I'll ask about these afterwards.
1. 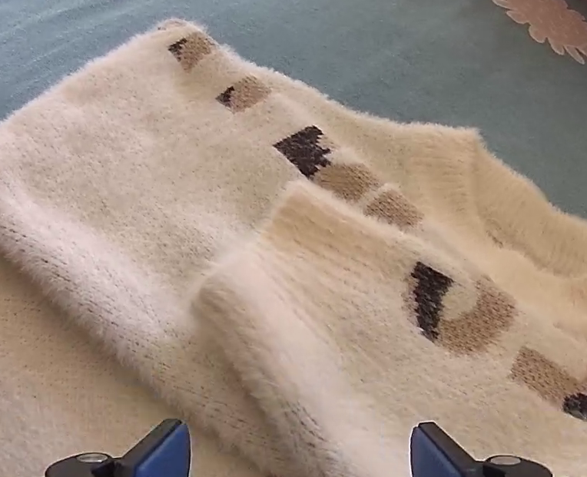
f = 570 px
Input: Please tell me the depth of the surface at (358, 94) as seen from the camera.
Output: 36.8 cm
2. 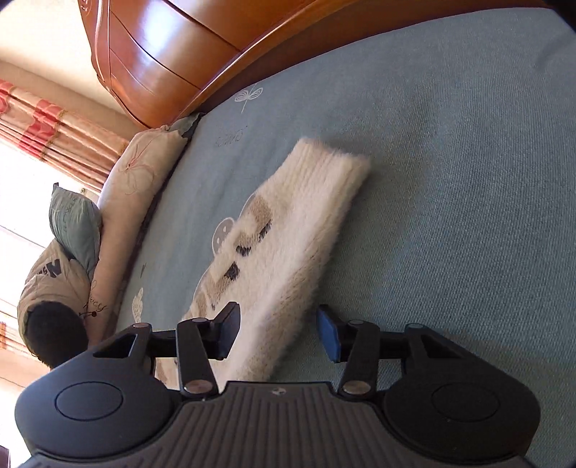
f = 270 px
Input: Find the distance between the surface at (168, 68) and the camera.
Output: 54.1 cm
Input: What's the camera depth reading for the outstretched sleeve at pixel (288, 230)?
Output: 16.7 cm
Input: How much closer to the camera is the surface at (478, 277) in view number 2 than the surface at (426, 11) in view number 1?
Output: 37.8 cm
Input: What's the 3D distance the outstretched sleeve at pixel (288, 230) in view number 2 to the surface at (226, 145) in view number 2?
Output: 28.2 cm
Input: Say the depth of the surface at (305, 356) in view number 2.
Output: 12.9 cm
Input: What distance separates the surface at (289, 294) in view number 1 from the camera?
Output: 23.1 cm
